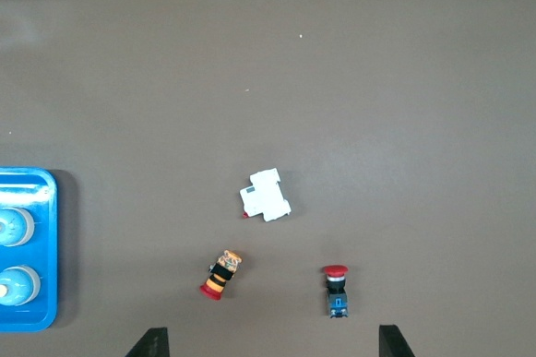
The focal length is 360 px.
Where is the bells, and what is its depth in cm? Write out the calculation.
Position in the image: (11, 227)
Edge pixels: (17, 208), (17, 244)
Span in pixels = 244 - 208 = 36 px
Physical span ≈ 5.8 cm
Distance = focal length × physical span / span in pixels = 360 × 5.8 / 36 = 58.0 cm
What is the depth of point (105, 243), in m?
0.595
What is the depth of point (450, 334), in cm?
59.5
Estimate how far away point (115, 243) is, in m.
0.595
